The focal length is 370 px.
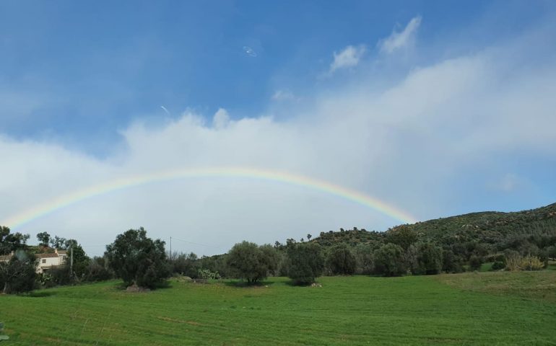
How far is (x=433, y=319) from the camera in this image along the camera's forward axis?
76.0 ft

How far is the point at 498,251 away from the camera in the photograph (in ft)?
257

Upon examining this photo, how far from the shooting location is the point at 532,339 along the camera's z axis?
16.1 metres

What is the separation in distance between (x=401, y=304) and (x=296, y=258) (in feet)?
82.3

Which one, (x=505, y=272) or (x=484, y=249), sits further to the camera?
(x=484, y=249)

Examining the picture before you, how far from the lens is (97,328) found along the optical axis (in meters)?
17.8

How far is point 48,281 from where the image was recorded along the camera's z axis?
61.7 metres

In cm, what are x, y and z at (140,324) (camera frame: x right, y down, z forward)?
(-731, 804, 1961)

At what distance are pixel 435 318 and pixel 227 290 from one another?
3213cm

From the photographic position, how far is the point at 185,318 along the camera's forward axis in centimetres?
2250

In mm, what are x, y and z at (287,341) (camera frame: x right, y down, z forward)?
(413, 7715, 16875)

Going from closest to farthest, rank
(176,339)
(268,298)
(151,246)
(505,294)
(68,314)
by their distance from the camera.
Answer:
1. (176,339)
2. (68,314)
3. (505,294)
4. (268,298)
5. (151,246)

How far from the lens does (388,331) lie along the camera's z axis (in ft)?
63.3

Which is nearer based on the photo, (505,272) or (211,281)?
(505,272)

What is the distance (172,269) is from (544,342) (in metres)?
49.0

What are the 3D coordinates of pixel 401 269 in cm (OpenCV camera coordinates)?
(2224, 1755, 6662)

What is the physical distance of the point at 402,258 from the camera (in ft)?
224

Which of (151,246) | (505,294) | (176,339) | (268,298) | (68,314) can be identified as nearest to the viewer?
(176,339)

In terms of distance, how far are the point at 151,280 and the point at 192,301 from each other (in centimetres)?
1279

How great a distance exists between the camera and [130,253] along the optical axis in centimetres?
5078

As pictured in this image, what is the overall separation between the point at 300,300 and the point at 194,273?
3981 cm

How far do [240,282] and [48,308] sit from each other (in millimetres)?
38483

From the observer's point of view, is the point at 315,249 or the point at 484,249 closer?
the point at 315,249
